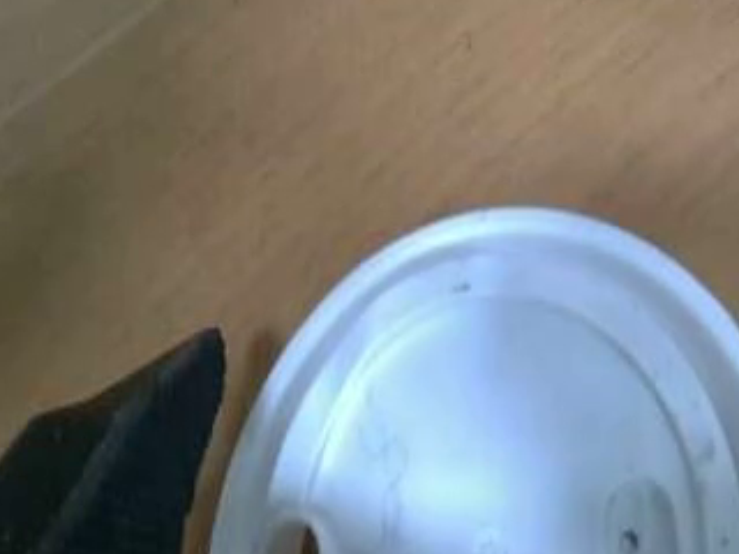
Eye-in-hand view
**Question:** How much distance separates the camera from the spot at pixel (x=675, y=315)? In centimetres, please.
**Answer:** Roughly 12 cm.

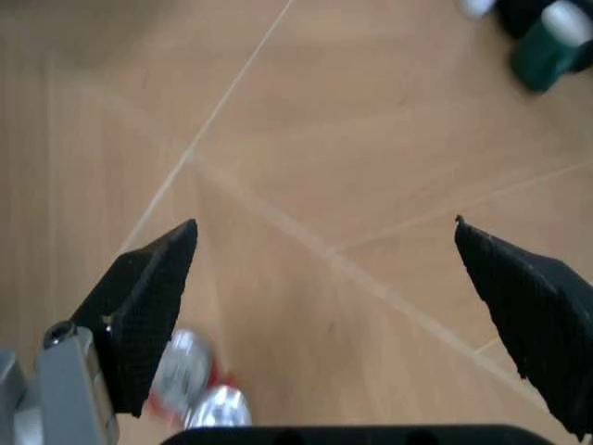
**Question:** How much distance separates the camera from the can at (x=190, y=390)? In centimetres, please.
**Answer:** Roughly 26 cm.

